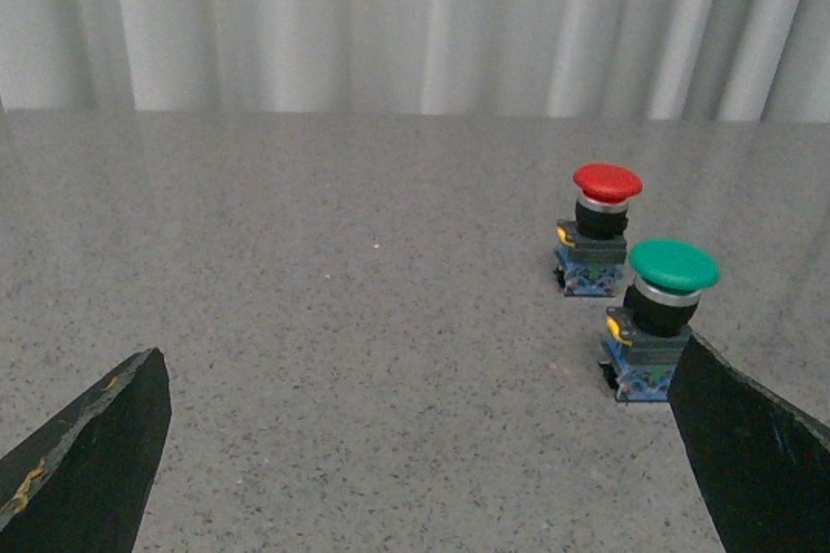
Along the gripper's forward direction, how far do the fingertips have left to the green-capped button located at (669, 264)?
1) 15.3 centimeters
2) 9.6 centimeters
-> 1
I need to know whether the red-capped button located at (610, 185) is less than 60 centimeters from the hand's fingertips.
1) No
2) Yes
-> 2
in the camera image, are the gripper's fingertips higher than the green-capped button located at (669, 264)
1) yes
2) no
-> 2
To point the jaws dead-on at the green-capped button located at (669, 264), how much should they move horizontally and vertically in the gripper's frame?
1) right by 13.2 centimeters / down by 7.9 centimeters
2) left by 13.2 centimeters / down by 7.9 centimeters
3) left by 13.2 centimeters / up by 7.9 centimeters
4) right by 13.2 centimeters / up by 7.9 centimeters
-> 1
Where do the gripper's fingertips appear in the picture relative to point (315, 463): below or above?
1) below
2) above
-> 2
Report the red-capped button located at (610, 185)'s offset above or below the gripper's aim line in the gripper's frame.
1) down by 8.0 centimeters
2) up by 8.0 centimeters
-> 1
